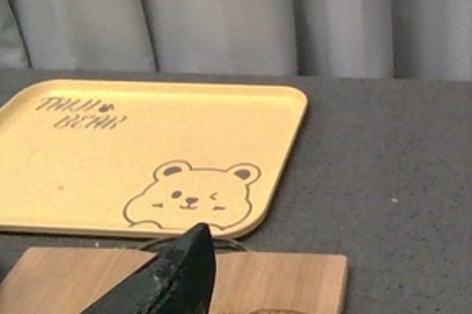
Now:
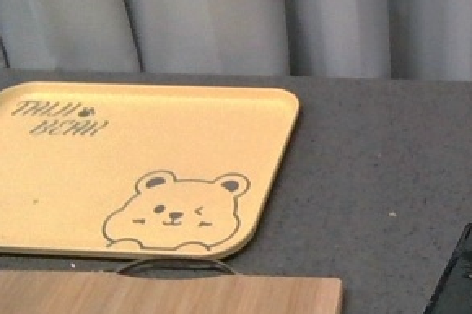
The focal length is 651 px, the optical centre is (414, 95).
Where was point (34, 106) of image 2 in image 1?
[57, 102]
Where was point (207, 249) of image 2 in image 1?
[221, 230]
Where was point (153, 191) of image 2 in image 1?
[170, 178]
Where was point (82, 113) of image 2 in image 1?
[101, 108]
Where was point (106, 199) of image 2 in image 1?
[126, 185]
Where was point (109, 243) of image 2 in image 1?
[130, 224]
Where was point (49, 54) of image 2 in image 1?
[70, 54]
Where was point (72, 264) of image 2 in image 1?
[96, 242]
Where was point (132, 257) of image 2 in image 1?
[152, 237]
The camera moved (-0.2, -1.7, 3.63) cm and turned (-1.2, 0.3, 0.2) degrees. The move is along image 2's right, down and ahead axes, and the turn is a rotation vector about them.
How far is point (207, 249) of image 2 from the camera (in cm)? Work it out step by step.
Same point in image 1: (221, 230)
Lens distortion: small
Corrected for the turn = (221, 230) rotated by (1.2, -0.3, -0.2) degrees = (219, 217)
Shift in y = 217 - 249 = -32 px
Pixels from centre = 217 - 95 = 122 px
Depth = (focal length * move down - pixels from centre * move ahead) / shift = (651 * (-1.7) - 122 * 3.63) / (-32) = (-1106.7 - 442.86) / (-32) = -1549.56 / (-32) = 48.4 cm
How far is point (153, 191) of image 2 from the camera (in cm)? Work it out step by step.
Same point in image 1: (170, 178)
Lens distortion: small
Corrected for the turn = (170, 178) rotated by (1.2, -0.3, -0.2) degrees = (167, 165)
Shift in y = 165 - 191 = -26 px
Pixels from centre = 165 - 95 = 70 px
Depth = (focal length * move down - pixels from centre * move ahead) / shift = (651 * (-1.7) - 70 * 3.63) / (-26) = (-1106.7 - 254.1) / (-26) = -1360.8 / (-26) = 52.3 cm
